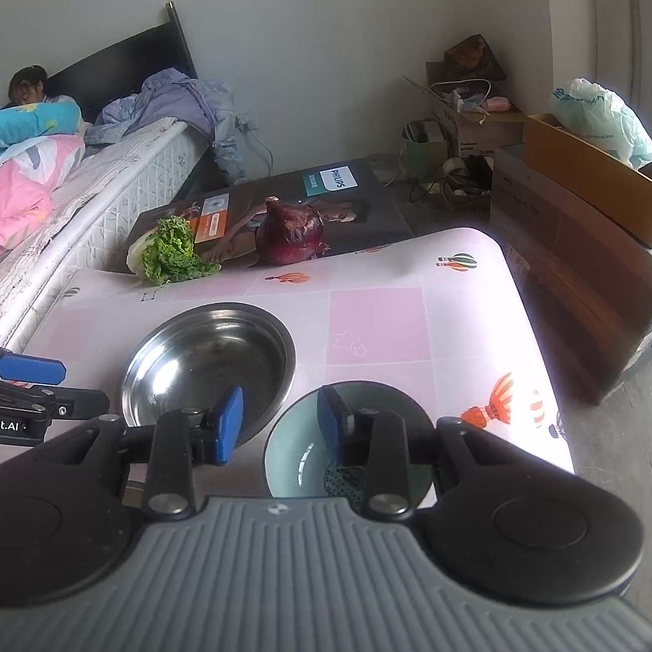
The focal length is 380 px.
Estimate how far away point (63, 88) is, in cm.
142.9
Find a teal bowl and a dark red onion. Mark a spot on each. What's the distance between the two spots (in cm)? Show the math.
Teal bowl: at (299, 469), depth ≈ 24.2 cm
Dark red onion: at (291, 231), depth ≈ 49.9 cm
Gap across the image ≈ 21.3 cm
Depth gap = 49.9 − 24.2 = 25.7 cm
Distance = √(gap across the image² + depth gap²) = √(21.3² + 25.7²) = 33.4 cm
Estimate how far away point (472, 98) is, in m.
1.110
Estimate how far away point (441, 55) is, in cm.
127.7
